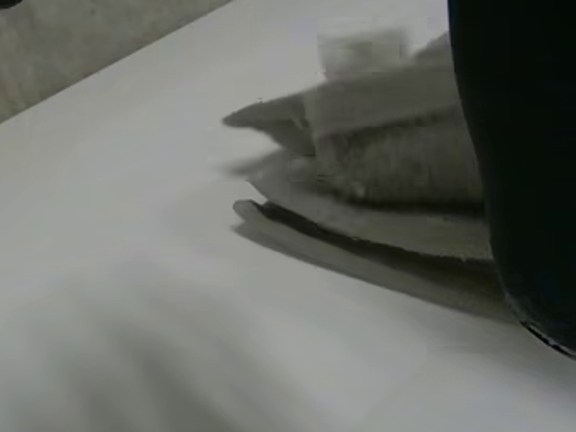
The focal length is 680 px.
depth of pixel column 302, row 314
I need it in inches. Somewhere near 12.3 inches.
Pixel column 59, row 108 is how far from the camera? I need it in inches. I'd estimate 24.6 inches.
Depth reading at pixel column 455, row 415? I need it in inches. It's about 10.0 inches away.
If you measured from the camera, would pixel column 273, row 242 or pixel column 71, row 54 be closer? Pixel column 273, row 242 sits closer.
